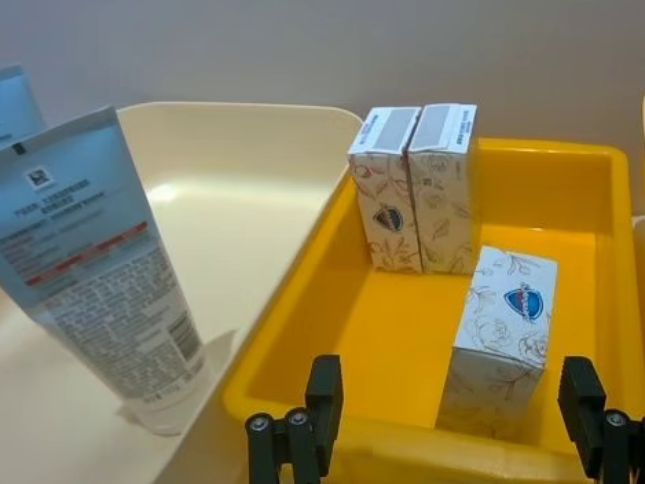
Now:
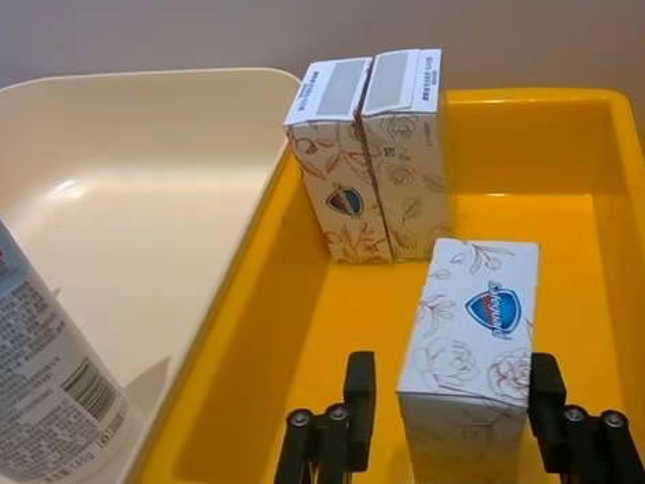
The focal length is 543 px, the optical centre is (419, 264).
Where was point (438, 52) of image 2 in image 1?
[473, 108]
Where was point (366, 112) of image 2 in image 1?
[412, 149]
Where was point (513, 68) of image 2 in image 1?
[536, 124]
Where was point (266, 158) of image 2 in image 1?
[325, 181]
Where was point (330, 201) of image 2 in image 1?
[377, 217]
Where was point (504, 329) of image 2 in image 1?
moved
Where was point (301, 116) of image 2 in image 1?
[361, 148]
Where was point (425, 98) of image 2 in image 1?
[459, 142]
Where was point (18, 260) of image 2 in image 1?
[155, 231]
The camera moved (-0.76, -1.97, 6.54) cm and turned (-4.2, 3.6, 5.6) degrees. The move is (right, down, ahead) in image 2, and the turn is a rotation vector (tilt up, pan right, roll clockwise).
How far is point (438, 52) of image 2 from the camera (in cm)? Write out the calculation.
In image 1: (473, 108)
Lens distortion: small
Without the rotation = (473, 108) rotated by (4.2, -3.6, -5.6) degrees = (422, 62)
Shift in x = 422 - 438 = -16 px
Pixels from centre = 422 - 419 = 3 px
Depth = (focal length · move right - pixels from centre · move ahead) / shift = (543 · (-0.76) - 3 · 6.54) / (-16) = (-412.68 - 19.62) / (-16) = -432.3 / (-16) = 27.0 cm
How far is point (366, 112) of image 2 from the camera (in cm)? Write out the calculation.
In image 1: (412, 149)
Lens distortion: small
Without the rotation = (412, 149) rotated by (4.2, -3.6, -5.6) degrees = (364, 109)
Shift in y = 109 - 112 = -3 px, too small to triangulate
Estimated depth ≈ 24.6 cm
